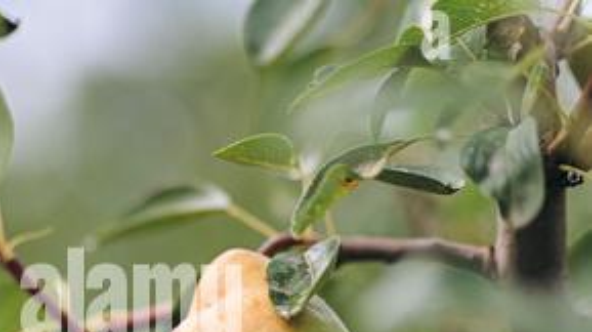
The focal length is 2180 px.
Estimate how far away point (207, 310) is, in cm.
71.0
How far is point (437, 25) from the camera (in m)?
0.69
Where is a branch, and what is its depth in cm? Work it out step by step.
Position in the image: (400, 251)
Edge pixels: (263, 244), (492, 257)
Span in the image = sqrt((492 - 263)^2 + (257 - 244)^2) = 229 px
Actual span ≈ 8.3 cm
Distance from the camera = focal length * actual span / span in the image = 2180 * 8.3 / 229 = 79.0 cm
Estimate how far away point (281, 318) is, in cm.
69.7
